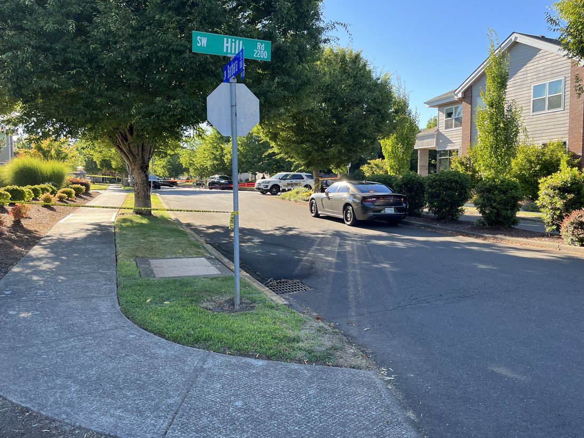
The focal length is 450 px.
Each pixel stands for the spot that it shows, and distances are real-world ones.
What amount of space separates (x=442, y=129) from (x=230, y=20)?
20236 millimetres

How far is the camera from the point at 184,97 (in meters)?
10.5

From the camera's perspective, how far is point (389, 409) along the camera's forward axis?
321cm

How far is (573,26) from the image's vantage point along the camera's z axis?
8.84 m

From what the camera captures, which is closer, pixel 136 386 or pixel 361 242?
pixel 136 386

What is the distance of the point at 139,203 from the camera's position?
14736 millimetres

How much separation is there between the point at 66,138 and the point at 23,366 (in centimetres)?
1117

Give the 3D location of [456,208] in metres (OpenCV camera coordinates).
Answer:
(5.19, -0.32, 14.00)

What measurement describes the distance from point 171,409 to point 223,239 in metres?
8.79

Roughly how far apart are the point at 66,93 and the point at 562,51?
19913mm

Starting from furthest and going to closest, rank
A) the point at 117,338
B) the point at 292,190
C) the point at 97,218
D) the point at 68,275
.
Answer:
the point at 292,190
the point at 97,218
the point at 68,275
the point at 117,338

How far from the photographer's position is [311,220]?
15843 mm

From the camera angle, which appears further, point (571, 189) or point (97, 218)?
point (97, 218)

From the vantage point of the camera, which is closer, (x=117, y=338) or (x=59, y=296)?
(x=117, y=338)

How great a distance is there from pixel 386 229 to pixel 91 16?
9.47m

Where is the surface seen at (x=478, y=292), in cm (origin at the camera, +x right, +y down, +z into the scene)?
(264, 104, 627)

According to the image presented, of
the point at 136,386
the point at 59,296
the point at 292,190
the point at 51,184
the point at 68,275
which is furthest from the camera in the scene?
the point at 292,190

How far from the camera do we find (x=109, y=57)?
381 inches

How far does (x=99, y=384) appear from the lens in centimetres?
347

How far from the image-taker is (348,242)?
10.8 meters

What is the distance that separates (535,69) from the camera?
68.0ft

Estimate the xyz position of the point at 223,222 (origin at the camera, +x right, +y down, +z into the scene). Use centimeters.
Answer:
(-240, 13, 1574)

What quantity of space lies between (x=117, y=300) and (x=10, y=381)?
2.10m
